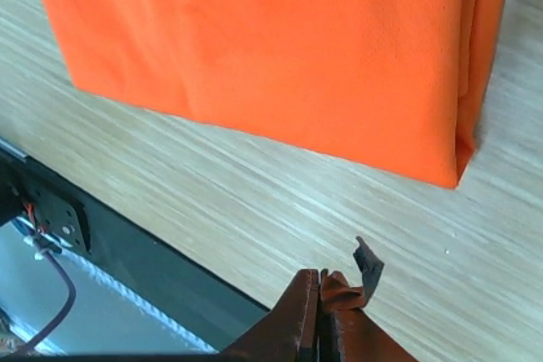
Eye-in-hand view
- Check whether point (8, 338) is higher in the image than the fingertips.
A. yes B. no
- B
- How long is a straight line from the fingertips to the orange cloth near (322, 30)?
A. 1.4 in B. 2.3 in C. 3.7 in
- C
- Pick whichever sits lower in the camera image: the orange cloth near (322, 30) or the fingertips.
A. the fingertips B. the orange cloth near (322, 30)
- A
